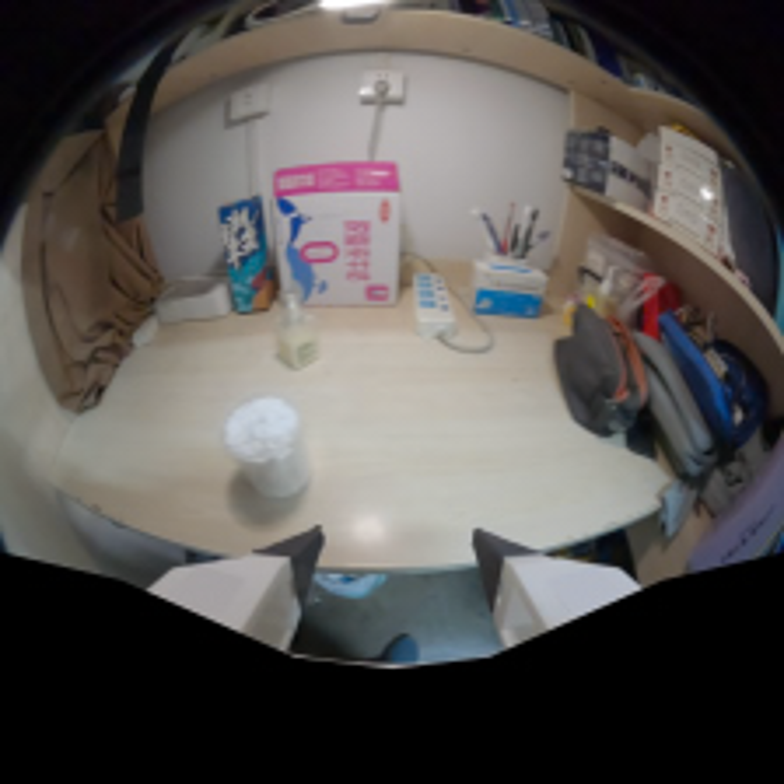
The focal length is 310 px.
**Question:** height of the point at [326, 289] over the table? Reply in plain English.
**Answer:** The point at [326, 289] is 4 centimetres above the table.

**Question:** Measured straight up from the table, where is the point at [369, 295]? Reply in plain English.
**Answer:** The point at [369, 295] is 3 centimetres above the table.

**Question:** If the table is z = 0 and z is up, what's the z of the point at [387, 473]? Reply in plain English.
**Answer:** Measured up from the table, the point at [387, 473] is at 0 centimetres.

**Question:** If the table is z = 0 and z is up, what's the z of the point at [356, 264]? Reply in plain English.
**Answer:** Relative to the table, the height of the point at [356, 264] is 9 centimetres.

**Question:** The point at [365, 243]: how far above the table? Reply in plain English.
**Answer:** Measured up from the table, the point at [365, 243] is at 13 centimetres.

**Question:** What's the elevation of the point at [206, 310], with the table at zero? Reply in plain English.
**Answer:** Relative to the table, the height of the point at [206, 310] is 2 centimetres.

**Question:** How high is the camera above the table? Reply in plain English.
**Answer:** The camera is 28 centimetres above the table.

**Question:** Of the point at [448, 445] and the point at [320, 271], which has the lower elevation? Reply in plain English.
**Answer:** Of the point at [448, 445] and the point at [320, 271], the point at [448, 445] is lower.

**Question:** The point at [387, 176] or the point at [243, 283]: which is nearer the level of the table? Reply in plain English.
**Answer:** Of the point at [387, 176] and the point at [243, 283], the point at [243, 283] is lower.

